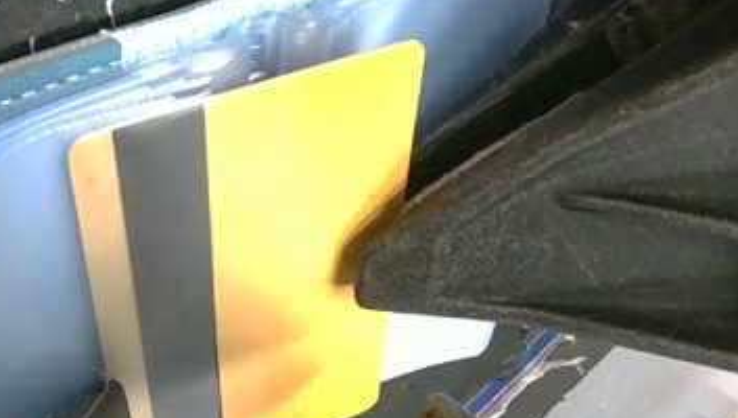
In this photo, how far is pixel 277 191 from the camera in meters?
0.138

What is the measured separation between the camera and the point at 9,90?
0.106m

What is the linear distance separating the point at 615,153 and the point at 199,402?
0.261ft

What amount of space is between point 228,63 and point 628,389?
33.5 centimetres

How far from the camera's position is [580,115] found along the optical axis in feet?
0.446

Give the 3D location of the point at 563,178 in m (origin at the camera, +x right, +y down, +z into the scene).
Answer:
(0.028, -0.004, 0.139)

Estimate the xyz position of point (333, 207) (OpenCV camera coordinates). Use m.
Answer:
(-0.006, 0.000, 0.147)

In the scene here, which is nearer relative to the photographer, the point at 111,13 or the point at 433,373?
the point at 111,13

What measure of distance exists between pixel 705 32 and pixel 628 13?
0.078ft

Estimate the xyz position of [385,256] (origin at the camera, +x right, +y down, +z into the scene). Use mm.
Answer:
(2, 8, 144)

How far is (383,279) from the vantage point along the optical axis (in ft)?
0.480

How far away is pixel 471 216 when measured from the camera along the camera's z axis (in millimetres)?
141

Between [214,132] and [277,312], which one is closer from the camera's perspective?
[214,132]

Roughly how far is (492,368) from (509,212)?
149 mm

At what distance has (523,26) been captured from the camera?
174mm

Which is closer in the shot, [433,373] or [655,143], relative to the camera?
[655,143]

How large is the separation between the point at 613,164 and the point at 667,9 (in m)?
0.032

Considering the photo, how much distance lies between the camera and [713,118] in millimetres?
136

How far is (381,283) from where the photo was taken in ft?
0.481

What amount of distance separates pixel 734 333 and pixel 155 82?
10.1 cm

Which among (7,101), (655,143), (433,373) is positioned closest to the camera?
(7,101)

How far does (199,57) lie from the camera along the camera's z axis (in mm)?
124

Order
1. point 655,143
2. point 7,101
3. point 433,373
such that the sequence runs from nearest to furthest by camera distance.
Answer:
point 7,101
point 655,143
point 433,373
